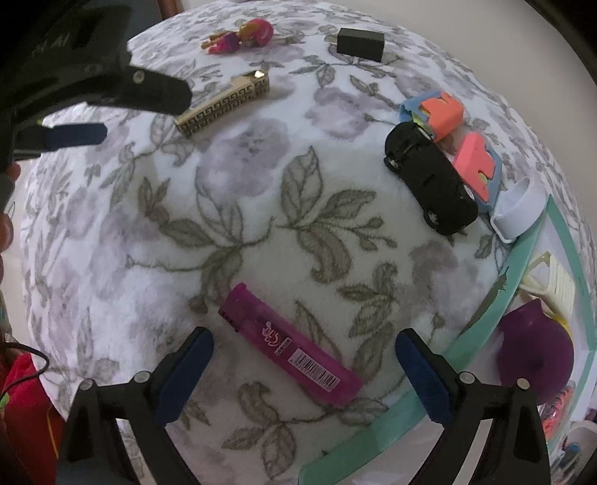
Which lies at a shorter distance from the camera: the spot at pixel (134, 218) or the spot at pixel (351, 74)? -> the spot at pixel (134, 218)
Please verify whether the lens is less than 10 cm from the spot at pixel (447, 389). (yes/no) -> yes
Would you say the spot at pixel (159, 281) lies more than 20 cm from where the camera is? (yes/no) -> no
Guess how far the spot at pixel (310, 441) is from the lens. I need it in centimetres. -> roughly 10 cm
Give me the range from the camera to the spot at pixel (256, 457). I need it in centimetres. -> roughly 10 cm
